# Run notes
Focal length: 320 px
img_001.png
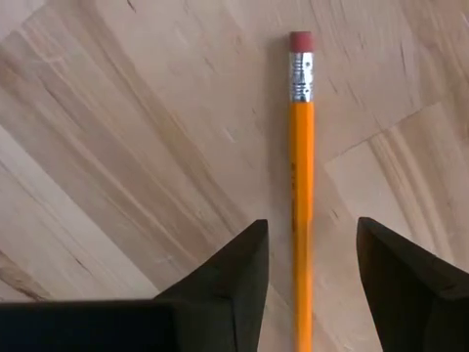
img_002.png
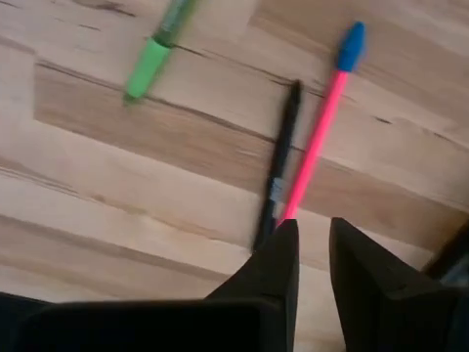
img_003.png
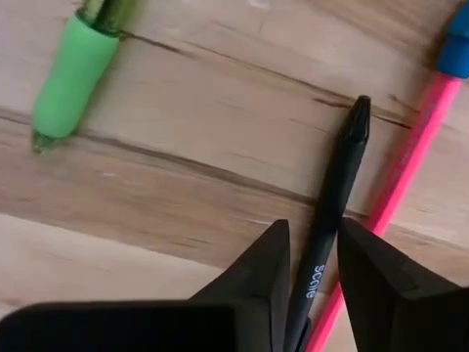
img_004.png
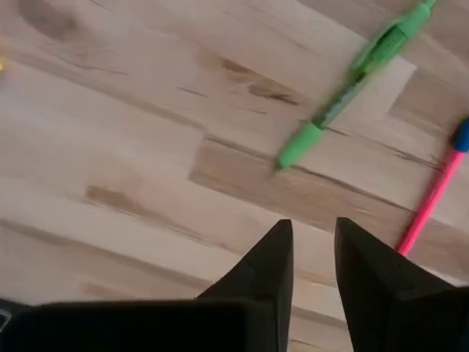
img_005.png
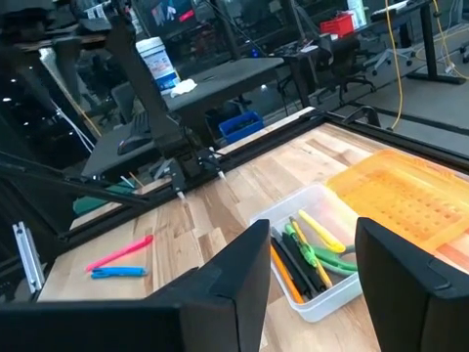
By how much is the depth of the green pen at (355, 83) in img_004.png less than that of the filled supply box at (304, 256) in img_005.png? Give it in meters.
0.218 m

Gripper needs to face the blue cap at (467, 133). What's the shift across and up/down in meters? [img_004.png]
right: 0.109 m and up: 0.010 m

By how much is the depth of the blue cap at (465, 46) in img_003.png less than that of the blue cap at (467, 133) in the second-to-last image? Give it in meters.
0.114 m

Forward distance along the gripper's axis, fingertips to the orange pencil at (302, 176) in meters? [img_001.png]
0.010 m

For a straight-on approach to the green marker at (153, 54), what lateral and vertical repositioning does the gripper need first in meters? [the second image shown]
left: 0.080 m and up: 0.058 m

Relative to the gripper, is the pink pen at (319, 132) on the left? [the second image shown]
no

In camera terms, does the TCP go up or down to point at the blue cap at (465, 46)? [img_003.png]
up

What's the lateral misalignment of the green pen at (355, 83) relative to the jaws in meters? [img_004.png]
right: 0.034 m

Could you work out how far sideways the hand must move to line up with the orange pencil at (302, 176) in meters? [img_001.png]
left: 0.003 m

